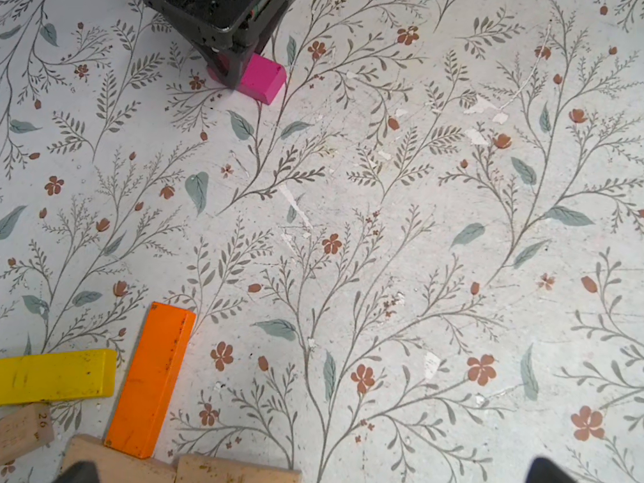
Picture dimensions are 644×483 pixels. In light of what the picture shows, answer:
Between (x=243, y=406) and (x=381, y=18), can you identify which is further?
(x=381, y=18)

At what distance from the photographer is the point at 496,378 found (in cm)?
27.0

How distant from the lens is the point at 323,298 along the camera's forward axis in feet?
0.968

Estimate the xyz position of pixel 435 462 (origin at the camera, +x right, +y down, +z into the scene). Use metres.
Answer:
(0.066, 0.122, 0.259)

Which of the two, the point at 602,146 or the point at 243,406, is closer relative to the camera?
the point at 243,406

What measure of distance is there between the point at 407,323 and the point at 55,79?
36.3 cm

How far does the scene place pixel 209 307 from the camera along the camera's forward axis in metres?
0.301

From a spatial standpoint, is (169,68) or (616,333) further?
(169,68)

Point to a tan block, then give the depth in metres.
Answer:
(126,475), 0.260 metres

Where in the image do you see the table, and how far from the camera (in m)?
[491, 253], 0.293 m

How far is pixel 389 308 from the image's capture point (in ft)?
0.946

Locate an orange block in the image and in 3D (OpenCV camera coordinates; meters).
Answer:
[152,381], at (-0.110, 0.085, 0.277)

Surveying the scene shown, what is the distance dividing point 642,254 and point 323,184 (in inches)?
8.38

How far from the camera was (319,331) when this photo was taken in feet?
0.947

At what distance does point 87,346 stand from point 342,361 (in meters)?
0.181

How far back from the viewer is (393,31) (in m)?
0.356

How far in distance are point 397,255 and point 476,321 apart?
0.208 ft

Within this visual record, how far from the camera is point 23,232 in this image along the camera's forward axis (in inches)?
13.15

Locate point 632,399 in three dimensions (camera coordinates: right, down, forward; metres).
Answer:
(0.181, 0.086, 0.259)

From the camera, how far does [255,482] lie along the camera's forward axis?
254mm
